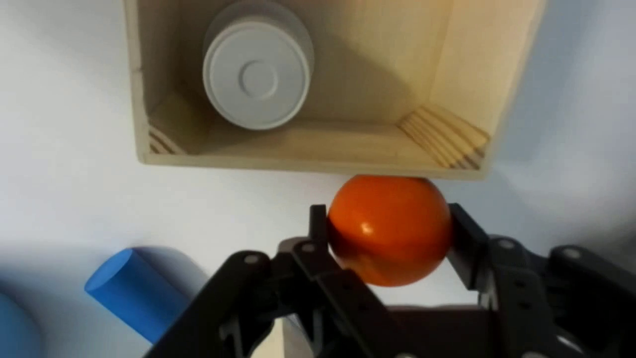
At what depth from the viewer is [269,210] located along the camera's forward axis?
0.208 m

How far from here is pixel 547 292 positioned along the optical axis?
0.371 feet

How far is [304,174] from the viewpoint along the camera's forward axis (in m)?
0.201

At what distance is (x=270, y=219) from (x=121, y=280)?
81 mm

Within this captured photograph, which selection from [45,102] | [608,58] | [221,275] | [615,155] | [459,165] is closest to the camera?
[221,275]

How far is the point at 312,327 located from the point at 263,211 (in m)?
0.107

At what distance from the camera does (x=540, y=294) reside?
9.2 centimetres

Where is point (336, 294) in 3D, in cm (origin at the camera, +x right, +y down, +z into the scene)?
(0.4, 2.9, 9.2)

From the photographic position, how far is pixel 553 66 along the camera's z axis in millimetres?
195

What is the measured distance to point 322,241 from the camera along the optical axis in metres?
0.130

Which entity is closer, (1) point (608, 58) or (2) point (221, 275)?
(2) point (221, 275)

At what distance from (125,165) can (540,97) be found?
0.224m

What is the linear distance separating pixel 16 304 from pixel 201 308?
18.8 cm

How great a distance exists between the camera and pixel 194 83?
0.163 m

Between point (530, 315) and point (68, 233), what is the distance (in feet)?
0.706

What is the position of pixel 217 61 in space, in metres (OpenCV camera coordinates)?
(-0.032, -0.037, 0.115)

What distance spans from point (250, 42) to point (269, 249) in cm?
13.7

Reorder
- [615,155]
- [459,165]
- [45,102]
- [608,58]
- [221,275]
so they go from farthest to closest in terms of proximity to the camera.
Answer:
[615,155] > [608,58] > [45,102] > [459,165] > [221,275]

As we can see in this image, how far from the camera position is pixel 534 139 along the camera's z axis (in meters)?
0.214

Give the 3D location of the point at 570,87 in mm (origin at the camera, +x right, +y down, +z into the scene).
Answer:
(139, -52, 202)

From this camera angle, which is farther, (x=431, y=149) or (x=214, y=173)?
(x=214, y=173)

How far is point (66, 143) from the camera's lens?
0.174m

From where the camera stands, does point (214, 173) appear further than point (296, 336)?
No
